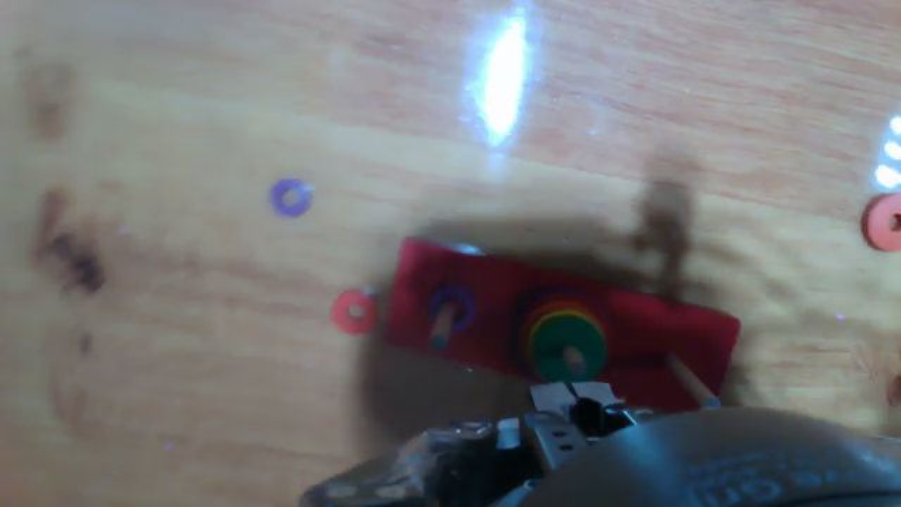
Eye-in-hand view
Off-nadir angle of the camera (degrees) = 8°
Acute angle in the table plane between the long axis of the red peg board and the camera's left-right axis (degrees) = 12°
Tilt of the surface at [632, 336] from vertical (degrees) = 87°
